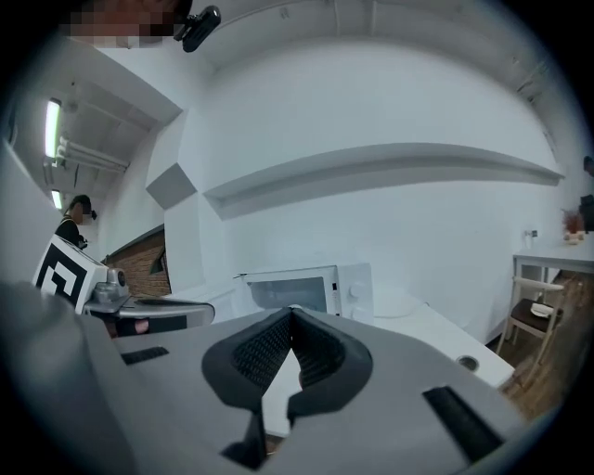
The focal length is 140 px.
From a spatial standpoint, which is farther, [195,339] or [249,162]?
[249,162]

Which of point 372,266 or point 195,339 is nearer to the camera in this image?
point 195,339

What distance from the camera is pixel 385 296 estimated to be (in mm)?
611

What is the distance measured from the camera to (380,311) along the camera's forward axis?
0.52 m

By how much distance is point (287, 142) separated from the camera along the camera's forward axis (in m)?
0.61

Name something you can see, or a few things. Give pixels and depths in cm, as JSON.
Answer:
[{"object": "microwave", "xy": [303, 287], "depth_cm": 67.2}]

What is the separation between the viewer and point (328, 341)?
2.57 inches

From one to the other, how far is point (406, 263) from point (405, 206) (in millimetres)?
291

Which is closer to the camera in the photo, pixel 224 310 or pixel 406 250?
pixel 224 310

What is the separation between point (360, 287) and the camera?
362 mm

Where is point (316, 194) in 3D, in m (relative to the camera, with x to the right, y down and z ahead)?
(0.109, -0.229, 0.729)

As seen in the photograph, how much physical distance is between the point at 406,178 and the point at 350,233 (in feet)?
1.46

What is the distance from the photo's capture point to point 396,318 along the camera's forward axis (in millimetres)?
427

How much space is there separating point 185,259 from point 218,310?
56.4cm

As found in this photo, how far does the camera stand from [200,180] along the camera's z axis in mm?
716

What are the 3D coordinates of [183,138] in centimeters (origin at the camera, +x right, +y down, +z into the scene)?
(-66.0, -57.4, 58.2)

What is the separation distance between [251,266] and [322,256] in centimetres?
41.4

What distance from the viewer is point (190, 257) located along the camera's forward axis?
0.69m
